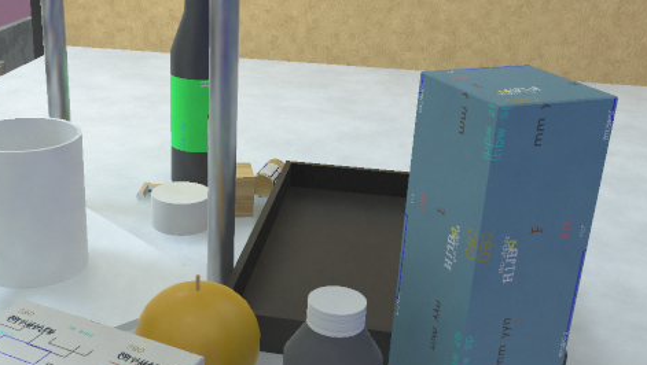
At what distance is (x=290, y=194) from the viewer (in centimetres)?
83.5

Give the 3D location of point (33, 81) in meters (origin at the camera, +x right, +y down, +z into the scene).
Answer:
(-0.437, -0.153, 1.208)

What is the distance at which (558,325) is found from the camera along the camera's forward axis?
0.45 meters

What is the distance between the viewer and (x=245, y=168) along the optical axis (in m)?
0.79

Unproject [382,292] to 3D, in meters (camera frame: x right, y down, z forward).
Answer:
(0.046, 0.087, 0.651)

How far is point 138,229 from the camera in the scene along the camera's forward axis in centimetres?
73.8

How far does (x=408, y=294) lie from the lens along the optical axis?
1.566 ft

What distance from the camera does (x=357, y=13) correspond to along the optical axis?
137.5cm

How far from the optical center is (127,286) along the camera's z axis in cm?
62.3

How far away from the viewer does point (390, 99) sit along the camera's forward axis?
3.984 feet

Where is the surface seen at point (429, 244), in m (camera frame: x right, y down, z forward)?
(0.057, 0.034, 0.452)

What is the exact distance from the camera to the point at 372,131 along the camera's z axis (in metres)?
1.06
